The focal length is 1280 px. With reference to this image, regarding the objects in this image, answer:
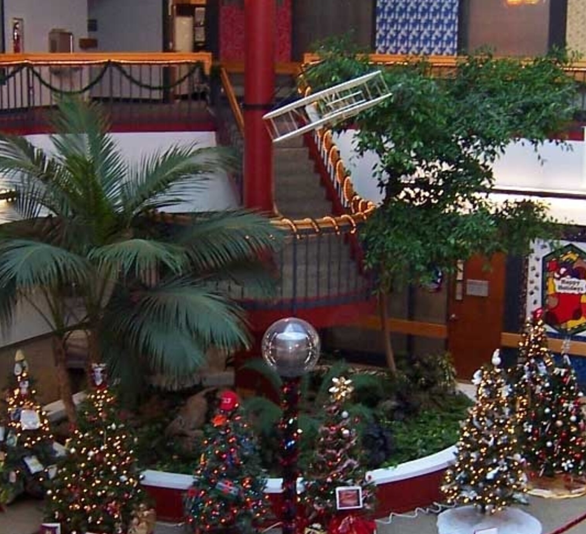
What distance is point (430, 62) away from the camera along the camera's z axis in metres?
15.7

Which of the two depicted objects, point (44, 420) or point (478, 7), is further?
point (478, 7)

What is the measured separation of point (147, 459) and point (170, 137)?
17.9 feet

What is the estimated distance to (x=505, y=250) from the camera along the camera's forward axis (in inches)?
543

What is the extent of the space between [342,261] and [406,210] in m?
1.26

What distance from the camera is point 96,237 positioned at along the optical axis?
1201 cm

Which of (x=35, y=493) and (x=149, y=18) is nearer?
(x=35, y=493)

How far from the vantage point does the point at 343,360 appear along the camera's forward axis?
584 inches

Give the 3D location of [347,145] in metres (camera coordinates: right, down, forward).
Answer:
(0.75, -1.67, 17.61)

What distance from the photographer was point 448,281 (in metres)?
17.6

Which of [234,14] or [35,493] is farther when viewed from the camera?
[234,14]

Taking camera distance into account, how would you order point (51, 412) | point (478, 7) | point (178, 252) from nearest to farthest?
point (178, 252) < point (51, 412) < point (478, 7)

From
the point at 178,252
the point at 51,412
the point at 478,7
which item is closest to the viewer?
the point at 178,252

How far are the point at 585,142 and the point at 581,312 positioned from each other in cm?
235

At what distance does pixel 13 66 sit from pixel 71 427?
217 inches

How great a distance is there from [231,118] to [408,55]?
262cm

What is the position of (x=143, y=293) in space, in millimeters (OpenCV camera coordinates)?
(-1395, 246, 11931)

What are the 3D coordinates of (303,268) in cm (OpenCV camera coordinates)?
(12, 2, 1426)

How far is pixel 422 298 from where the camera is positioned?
1800 centimetres

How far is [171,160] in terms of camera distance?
12.4 meters

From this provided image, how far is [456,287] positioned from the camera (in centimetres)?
1753

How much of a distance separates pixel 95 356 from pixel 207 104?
5.85m

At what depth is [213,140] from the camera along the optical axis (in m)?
17.1
